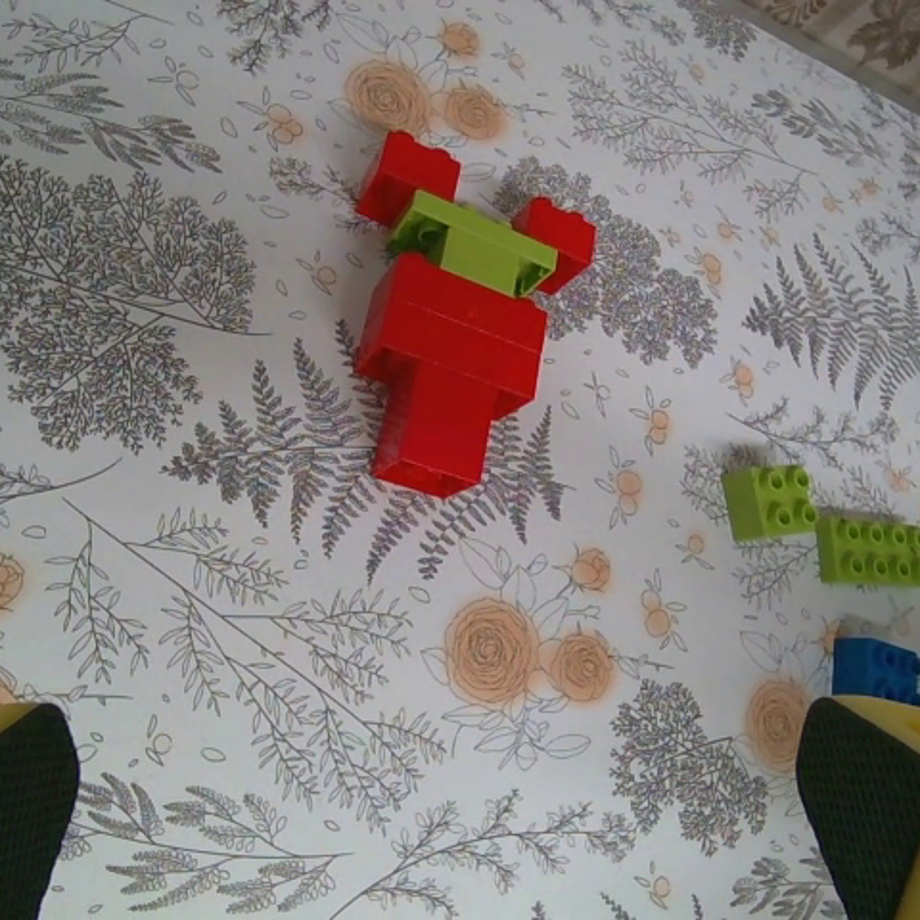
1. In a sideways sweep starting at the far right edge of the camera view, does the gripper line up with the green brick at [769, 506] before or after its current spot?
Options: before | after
before
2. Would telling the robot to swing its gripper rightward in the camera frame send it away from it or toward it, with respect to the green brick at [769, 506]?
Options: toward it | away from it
toward it
